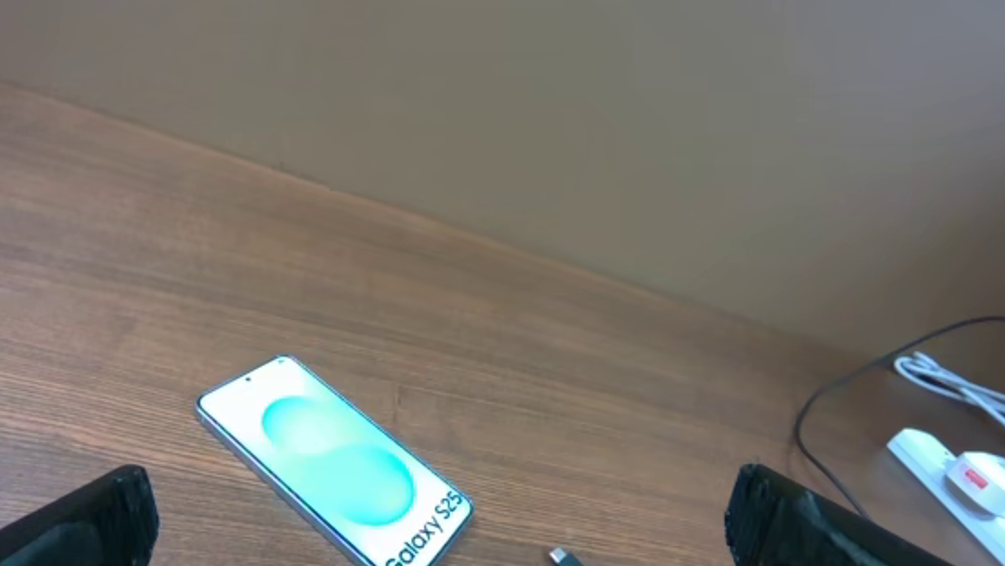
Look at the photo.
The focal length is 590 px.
**Question:** Suppose I rotate this shot 90° counterclockwise to make it portrait. Will the phone sit lower or higher in the frame than the power strip?
**Answer:** lower

**Question:** Sweeping your eyes right to left across the picture, which one do you see second, the phone or the power strip?
**Answer:** the phone

**Question:** If something moved straight from the lens to each object at the same pace, which trip, to the phone or the power strip, would be slower?
**Answer:** the power strip

